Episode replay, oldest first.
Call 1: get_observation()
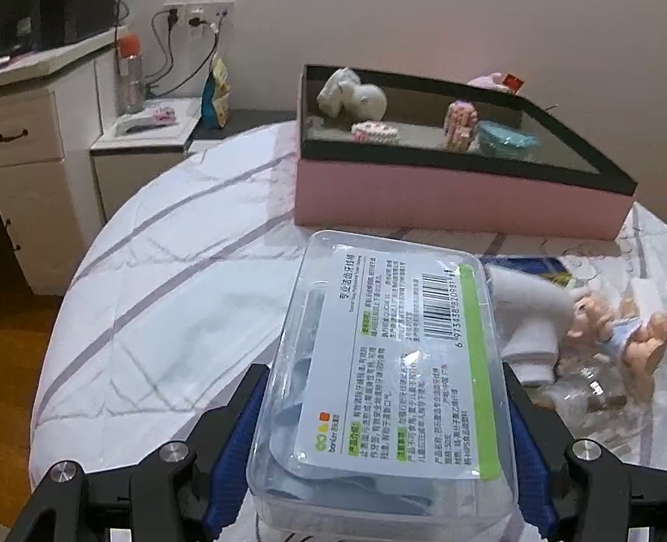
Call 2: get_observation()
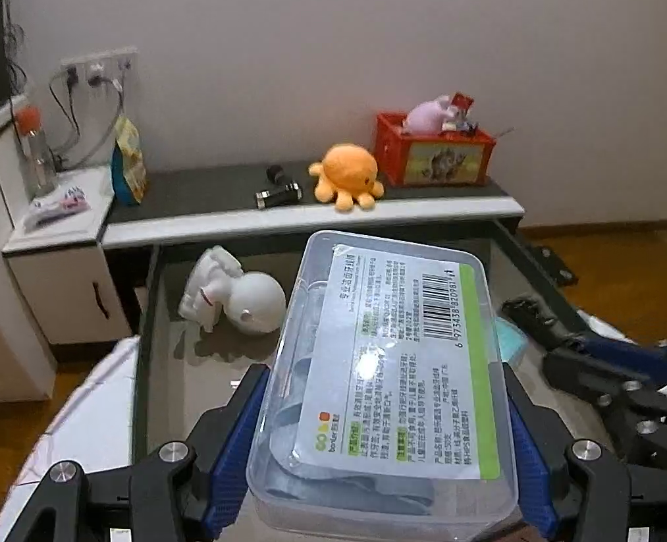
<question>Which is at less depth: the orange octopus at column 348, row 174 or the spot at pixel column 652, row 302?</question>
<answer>The orange octopus at column 348, row 174</answer>
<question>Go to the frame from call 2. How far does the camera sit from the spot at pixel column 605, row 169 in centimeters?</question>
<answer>159.7 centimetres</answer>
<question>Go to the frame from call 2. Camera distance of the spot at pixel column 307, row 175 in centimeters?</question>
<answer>116.5 centimetres</answer>
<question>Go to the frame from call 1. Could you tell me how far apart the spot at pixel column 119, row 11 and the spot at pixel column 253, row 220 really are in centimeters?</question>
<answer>131.7 centimetres</answer>
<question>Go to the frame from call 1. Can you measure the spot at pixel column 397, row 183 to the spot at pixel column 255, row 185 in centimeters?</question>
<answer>11.2 centimetres</answer>
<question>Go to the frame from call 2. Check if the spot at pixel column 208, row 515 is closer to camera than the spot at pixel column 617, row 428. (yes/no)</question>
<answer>Yes</answer>
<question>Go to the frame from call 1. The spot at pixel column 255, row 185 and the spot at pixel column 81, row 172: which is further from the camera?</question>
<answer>The spot at pixel column 81, row 172</answer>
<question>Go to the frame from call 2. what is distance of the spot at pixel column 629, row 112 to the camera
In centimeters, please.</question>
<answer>141.1 centimetres</answer>
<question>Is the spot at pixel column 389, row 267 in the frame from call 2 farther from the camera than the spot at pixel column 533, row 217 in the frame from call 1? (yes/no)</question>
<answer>No</answer>
